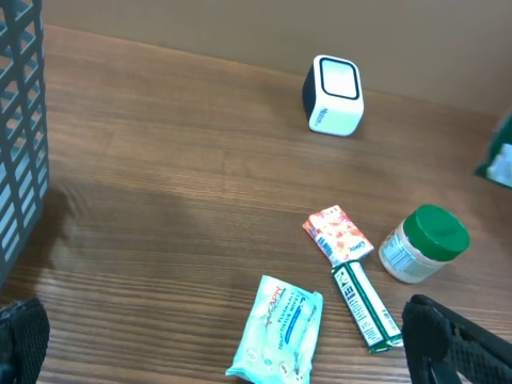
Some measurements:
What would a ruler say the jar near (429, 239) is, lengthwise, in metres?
0.100
